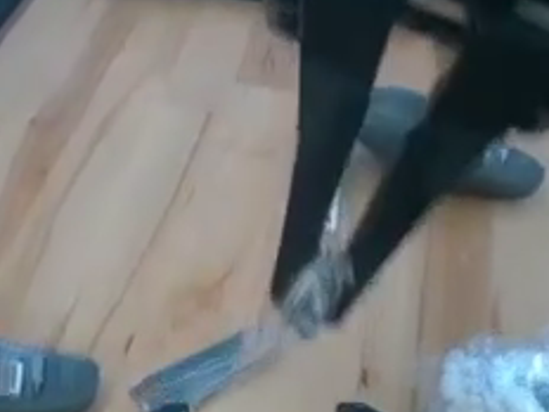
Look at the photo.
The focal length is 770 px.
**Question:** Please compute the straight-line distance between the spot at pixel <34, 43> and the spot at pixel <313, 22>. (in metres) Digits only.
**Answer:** 0.447

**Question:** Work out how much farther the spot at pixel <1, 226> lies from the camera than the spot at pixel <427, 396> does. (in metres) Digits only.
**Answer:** 0.064

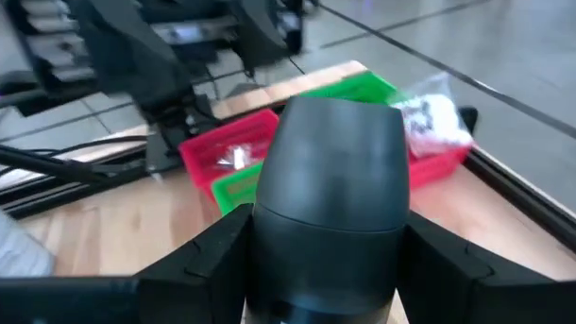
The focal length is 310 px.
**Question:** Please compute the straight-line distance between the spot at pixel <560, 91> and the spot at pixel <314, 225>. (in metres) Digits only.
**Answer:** 2.650

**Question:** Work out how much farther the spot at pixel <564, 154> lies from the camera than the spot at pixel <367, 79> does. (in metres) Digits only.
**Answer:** 1.034

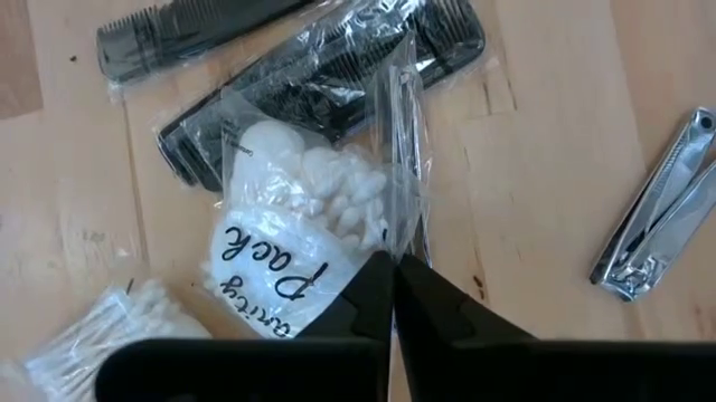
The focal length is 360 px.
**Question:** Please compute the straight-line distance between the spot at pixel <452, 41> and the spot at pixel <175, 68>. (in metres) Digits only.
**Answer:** 0.126

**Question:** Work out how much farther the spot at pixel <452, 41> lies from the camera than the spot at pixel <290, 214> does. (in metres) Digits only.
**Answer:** 0.032

